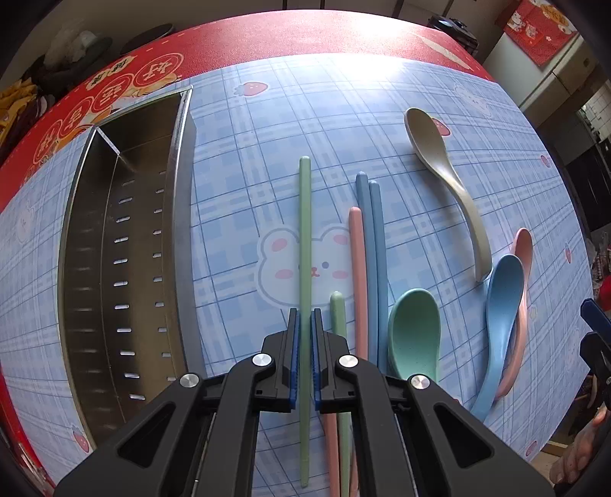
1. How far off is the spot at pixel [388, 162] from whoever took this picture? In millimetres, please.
161 mm
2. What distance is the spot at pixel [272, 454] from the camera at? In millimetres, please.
108 mm
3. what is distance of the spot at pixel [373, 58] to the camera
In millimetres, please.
204 mm
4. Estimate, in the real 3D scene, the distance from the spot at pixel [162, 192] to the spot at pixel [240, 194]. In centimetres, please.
6.0 cm
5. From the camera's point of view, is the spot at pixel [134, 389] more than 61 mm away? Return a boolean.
True
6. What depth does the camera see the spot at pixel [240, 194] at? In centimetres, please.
14.6 cm
